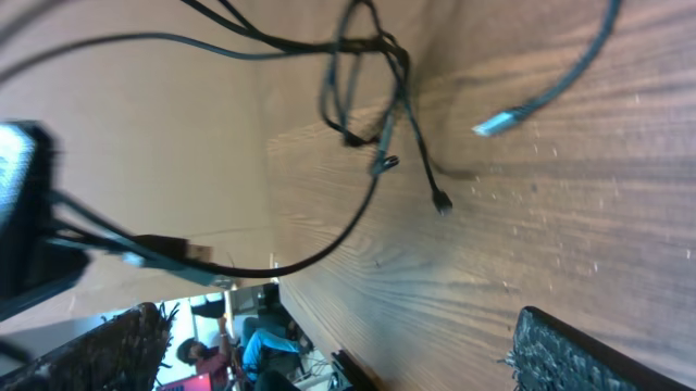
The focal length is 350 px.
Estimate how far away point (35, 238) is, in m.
0.161
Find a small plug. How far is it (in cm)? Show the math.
Location: (504, 120)
Edge pixels: (478, 134), (516, 114)
Size in the image = √((516 - 478)² + (134 - 114)²) = 43 px
Real size ≈ 3.1 cm
Depth = focal length · real size / size in the image = 350 · 3.1 / 43 = 25.2 cm
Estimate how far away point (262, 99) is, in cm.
88.0
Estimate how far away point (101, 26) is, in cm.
73.5
